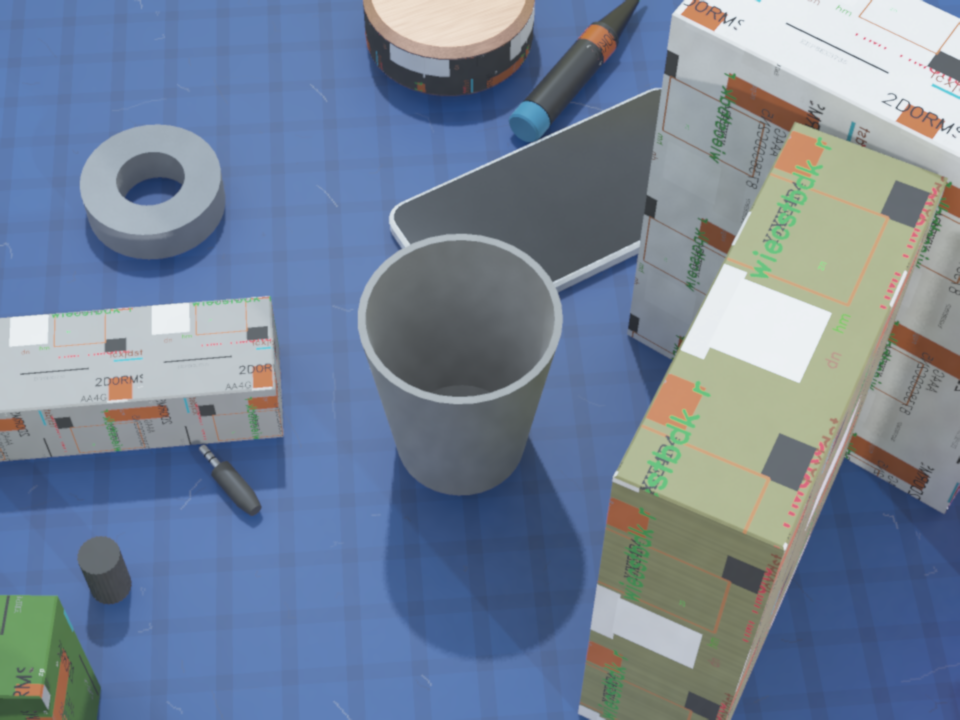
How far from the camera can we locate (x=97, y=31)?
88.1cm

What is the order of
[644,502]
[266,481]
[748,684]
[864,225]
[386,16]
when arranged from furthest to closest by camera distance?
[386,16], [266,481], [748,684], [864,225], [644,502]

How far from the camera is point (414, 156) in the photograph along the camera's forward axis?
838 mm

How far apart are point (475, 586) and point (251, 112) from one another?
27.9 cm

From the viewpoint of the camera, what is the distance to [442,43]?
2.725 ft

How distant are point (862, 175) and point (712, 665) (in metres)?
0.174

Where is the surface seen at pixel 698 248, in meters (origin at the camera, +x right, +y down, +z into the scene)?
(0.089, -0.045, 0.702)

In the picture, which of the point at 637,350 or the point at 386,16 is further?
the point at 386,16

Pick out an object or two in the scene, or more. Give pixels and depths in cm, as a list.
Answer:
- plug [232,484]: 73.0 cm
- cap [104,570]: 68.7 cm

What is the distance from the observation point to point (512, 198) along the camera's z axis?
814mm

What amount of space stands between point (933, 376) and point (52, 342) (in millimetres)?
362

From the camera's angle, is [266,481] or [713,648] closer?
[713,648]

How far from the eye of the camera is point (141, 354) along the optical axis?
28.63 inches

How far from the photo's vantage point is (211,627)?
0.705m

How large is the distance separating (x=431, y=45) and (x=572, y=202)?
10.3cm

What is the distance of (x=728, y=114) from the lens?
63.1 centimetres

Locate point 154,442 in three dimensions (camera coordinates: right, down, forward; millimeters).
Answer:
(-140, 36, 745)

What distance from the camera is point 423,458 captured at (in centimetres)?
71.1
